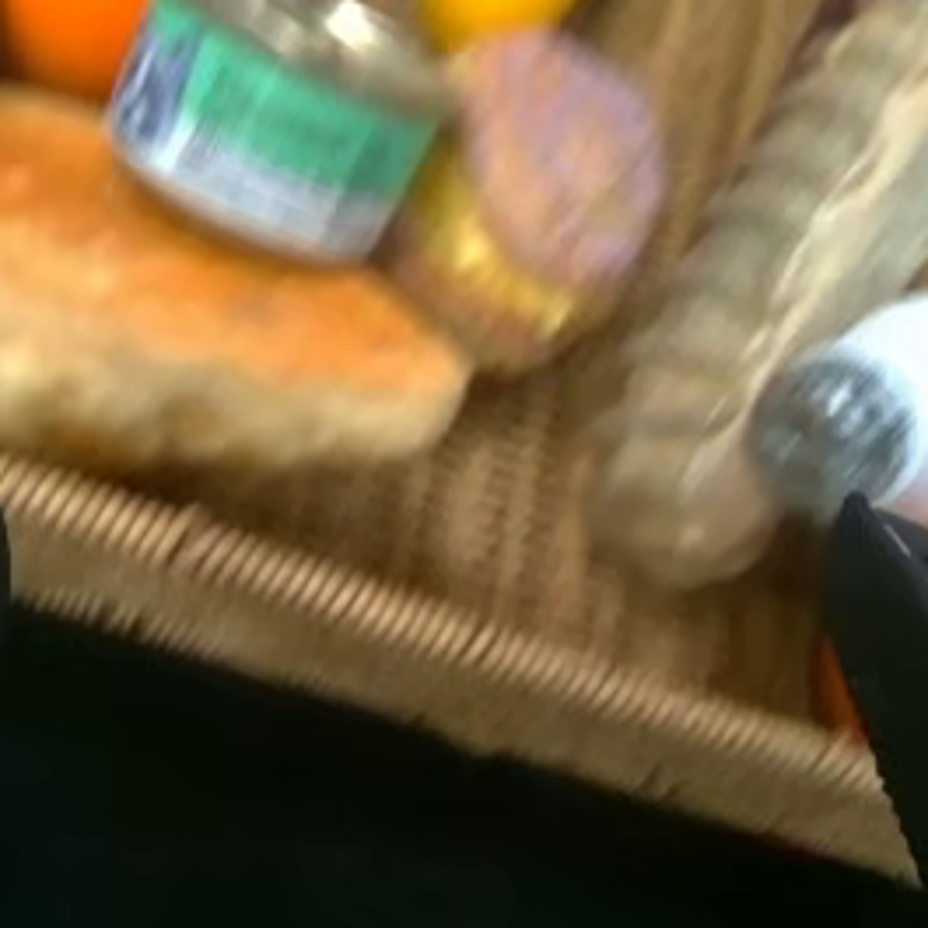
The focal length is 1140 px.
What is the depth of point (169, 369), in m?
0.212
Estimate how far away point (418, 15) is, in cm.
32.1
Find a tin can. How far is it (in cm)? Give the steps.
Position in the image: (278, 103)
Edges: (136, 42), (411, 174)
Size in the image = √((411 - 136)² + (174 - 42)²) = 305 px
Physical size ≈ 5.7 cm
Distance = focal length × physical size / size in the image = 1140 × 5.7 / 305 = 21.3 cm
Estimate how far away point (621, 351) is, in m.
0.259
